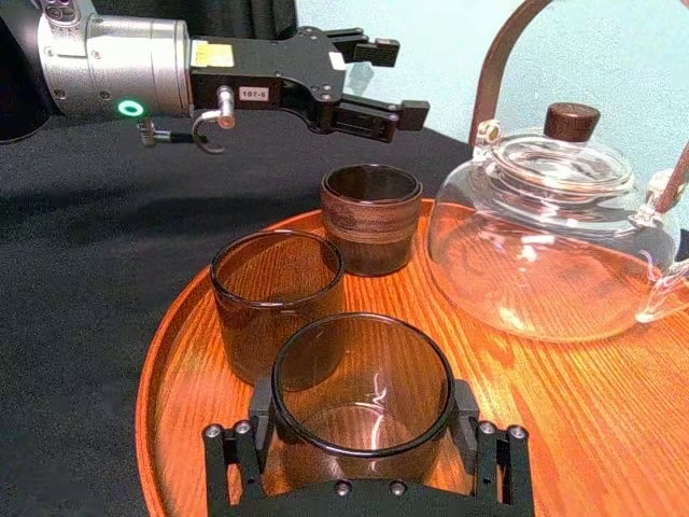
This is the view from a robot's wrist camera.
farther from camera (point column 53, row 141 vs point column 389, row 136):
Point column 53, row 141
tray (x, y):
column 178, row 345
